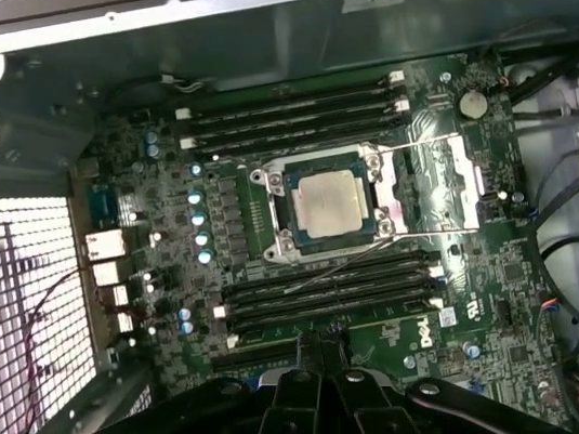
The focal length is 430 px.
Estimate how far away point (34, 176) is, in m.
0.223
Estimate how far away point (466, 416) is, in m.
0.095
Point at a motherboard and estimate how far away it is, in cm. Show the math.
Location: (352, 200)
Edges: (126, 292), (528, 236)
Span in pixels = sqrt((528 - 126)**2 + (292 - 236)**2) = 406 px
Actual span ~ 28.9 cm
Depth = focal length * actual span / span in pixels = 430 * 28.9 / 406 = 30.6 cm
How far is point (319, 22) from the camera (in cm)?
21.3
